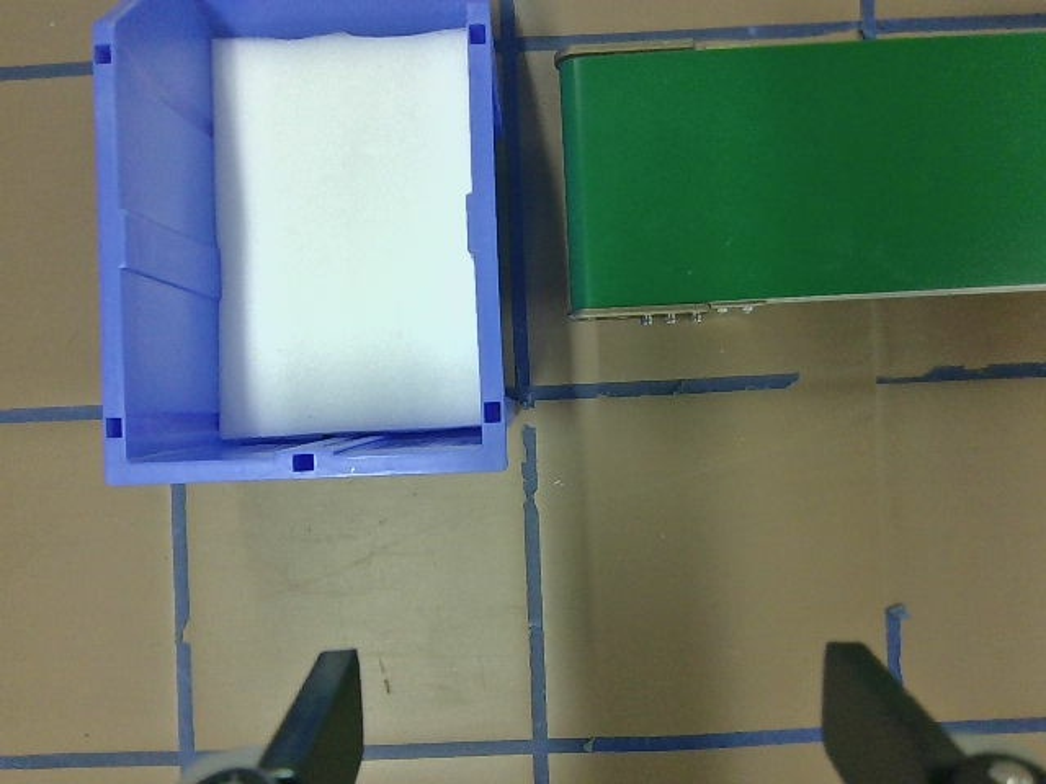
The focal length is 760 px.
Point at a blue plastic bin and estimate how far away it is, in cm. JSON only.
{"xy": [160, 281], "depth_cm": 43.7}
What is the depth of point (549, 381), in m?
0.52
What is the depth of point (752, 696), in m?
0.51
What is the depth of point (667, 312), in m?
0.46
